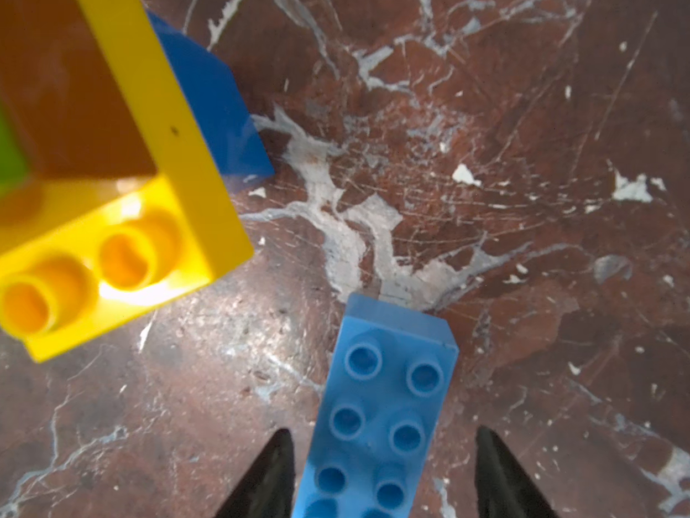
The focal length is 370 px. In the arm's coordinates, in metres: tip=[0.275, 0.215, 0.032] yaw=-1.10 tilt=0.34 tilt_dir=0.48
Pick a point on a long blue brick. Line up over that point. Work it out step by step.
Long blue brick: pixel (391, 369)
Where the gripper would land: (385, 438)
Offset right in the picture ≈ 0.002 m
Offset up in the picture ≈ 0.017 m
Picture right, in the arm's axes = (cos(yaw), sin(yaw)) = (cos(-1.10), sin(-1.10)) = (0.454, -0.891)
Picture up, in the arm's axes = (-sin(yaw), cos(yaw)) = (0.891, 0.454)
Move = offset right × picture right + offset up × picture up = 0.002 × (0.454, -0.891) + 0.017 × (0.891, 0.454) = (0.016, 0.006) m
New position = tip + move = (0.275, 0.215) + (0.016, 0.006) = (0.291, 0.221) m
Length of the move = √(0.016² + 0.006²) = 0.017 m
Lined up to begin with (within 0.02 m)? 0.017 < 0.02, so yes
